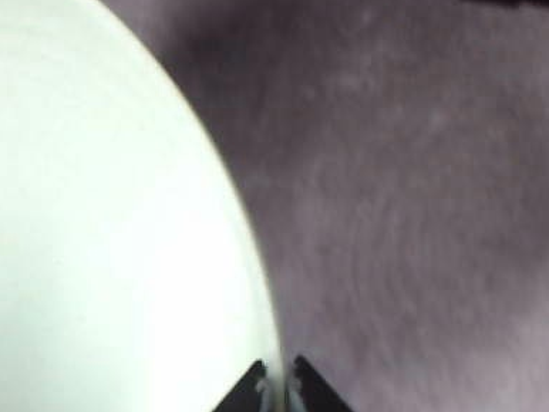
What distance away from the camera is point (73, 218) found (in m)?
0.169

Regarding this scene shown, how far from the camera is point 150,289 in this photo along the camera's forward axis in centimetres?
16.1

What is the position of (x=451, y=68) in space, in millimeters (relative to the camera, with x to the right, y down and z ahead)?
(71, -55, 261)

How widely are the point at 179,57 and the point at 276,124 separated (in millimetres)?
60

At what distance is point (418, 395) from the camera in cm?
25.4

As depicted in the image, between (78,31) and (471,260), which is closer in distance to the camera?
(78,31)

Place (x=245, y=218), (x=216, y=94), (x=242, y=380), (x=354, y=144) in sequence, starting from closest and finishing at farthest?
(x=242, y=380) → (x=245, y=218) → (x=354, y=144) → (x=216, y=94)

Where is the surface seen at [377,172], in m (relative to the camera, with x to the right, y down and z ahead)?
(0.043, -0.014, 0.268)

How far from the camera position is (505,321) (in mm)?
244

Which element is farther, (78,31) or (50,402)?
(50,402)

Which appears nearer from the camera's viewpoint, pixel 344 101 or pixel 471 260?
pixel 471 260

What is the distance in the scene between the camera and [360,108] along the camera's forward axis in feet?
0.897

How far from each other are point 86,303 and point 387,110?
153mm

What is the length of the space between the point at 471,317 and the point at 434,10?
0.409 feet

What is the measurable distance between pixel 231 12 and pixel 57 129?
0.510ft

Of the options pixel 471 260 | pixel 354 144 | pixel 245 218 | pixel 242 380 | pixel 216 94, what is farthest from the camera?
pixel 216 94

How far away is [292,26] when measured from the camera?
28.8cm

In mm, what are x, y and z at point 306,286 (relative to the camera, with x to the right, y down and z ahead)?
(14, 35, 275)

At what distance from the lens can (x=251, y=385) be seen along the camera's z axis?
0.114 meters

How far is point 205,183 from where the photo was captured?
149 millimetres

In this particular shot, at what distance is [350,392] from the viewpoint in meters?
0.264

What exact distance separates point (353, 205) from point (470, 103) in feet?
0.201

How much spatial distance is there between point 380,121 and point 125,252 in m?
0.142
